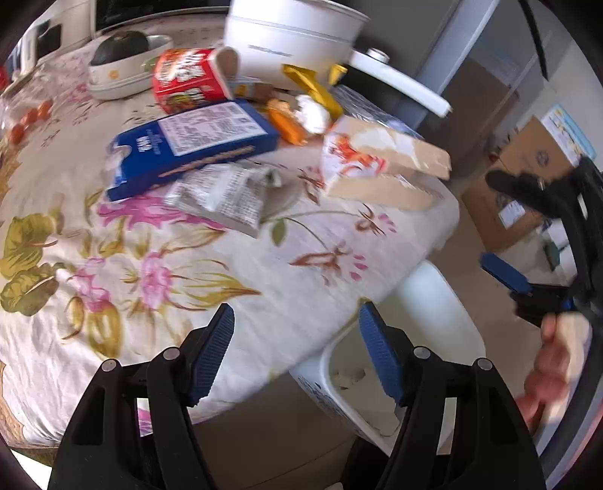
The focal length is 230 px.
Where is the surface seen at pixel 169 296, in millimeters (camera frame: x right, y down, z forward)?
(-89, 33, 143)

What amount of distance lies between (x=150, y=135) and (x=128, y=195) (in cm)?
6.6

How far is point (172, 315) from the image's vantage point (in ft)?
0.451

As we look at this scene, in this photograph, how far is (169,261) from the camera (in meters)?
0.154

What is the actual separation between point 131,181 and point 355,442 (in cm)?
58.0

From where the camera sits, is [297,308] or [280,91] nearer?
[297,308]

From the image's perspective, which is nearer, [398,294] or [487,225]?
[398,294]

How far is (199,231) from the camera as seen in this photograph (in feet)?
0.560

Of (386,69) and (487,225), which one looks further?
(487,225)

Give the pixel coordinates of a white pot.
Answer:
(286, 34)

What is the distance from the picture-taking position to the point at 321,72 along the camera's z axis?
285mm

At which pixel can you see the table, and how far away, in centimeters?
(320,264), 18.4 centimeters

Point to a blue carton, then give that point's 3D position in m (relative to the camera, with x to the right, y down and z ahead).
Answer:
(196, 145), at (-0.089, -0.092, 0.178)

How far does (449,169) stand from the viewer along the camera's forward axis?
0.612ft

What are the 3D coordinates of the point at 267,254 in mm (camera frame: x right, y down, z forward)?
(-22, 4, 176)

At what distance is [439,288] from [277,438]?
399 millimetres

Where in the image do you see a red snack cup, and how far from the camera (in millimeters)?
(188, 81), 171 millimeters

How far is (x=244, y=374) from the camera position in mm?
133

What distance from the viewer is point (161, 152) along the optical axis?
0.164 m

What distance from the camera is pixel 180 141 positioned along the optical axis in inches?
6.90

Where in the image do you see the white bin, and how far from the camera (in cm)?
[433, 313], 30.7 cm

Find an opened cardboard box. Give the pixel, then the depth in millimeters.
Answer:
(381,169), 199 millimeters

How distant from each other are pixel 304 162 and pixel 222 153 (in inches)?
3.54
